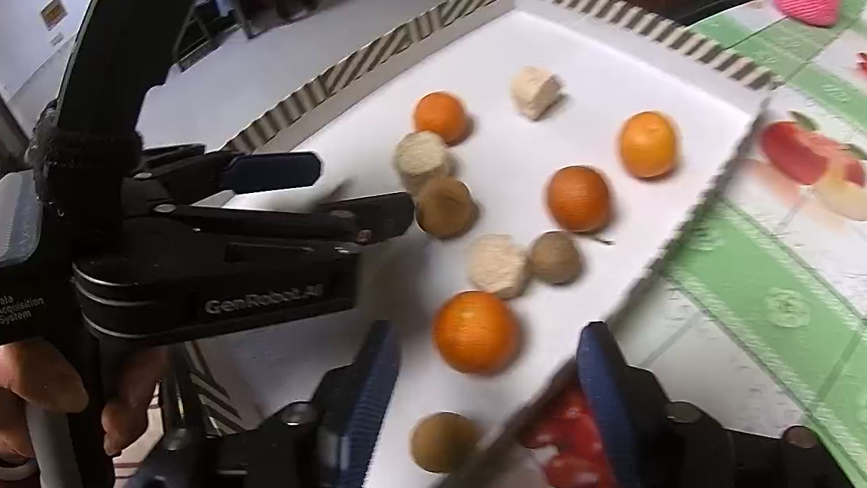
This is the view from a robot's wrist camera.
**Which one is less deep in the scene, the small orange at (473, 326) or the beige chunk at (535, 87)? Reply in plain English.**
The small orange is closer.

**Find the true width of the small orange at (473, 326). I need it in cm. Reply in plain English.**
That'd be about 3.2cm.

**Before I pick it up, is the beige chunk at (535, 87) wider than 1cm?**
Yes.

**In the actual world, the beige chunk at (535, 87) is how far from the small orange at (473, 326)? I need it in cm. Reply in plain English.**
It comes to 14.1cm.

